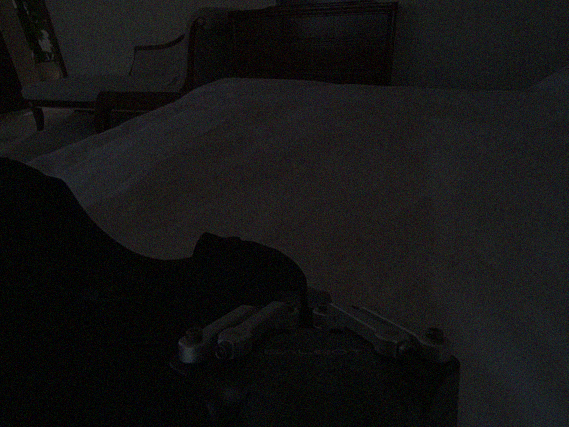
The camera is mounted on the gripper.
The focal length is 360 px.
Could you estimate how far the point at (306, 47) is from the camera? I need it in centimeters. 246.9 cm
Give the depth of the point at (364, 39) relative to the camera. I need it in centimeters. 235.2 cm
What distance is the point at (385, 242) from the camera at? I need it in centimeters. 33.6 cm
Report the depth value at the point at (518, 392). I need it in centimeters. 20.4 cm
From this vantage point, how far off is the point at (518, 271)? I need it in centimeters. 28.6 cm
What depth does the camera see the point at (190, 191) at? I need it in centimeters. 45.1 cm
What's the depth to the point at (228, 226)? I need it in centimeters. 37.1 cm
